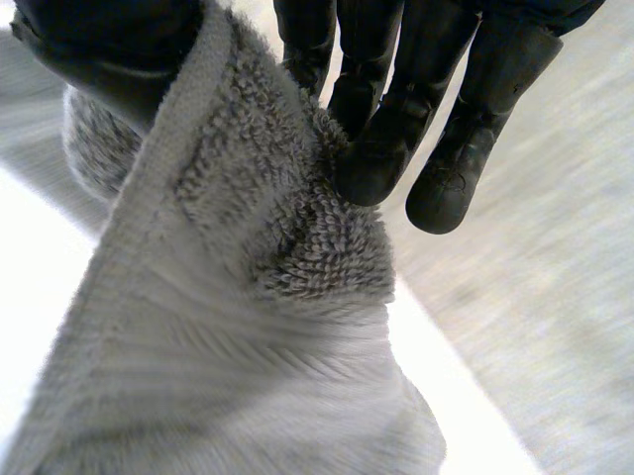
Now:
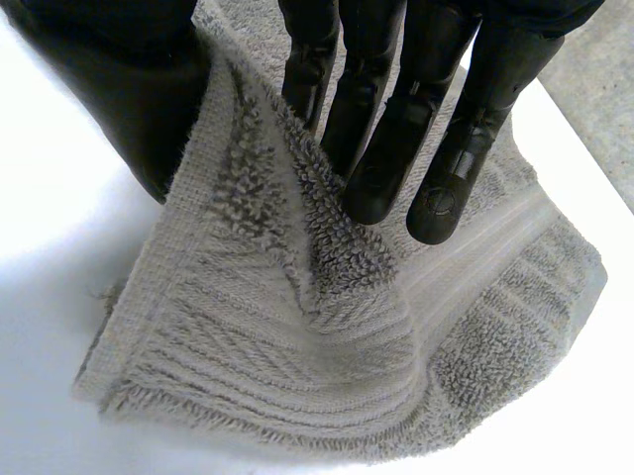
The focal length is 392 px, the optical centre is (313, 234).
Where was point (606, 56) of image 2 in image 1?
[407, 220]
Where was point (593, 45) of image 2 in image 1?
[396, 210]
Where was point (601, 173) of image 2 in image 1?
[420, 325]
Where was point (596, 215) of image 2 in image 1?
[412, 379]
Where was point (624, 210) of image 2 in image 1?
[442, 362]
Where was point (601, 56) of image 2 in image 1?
[403, 220]
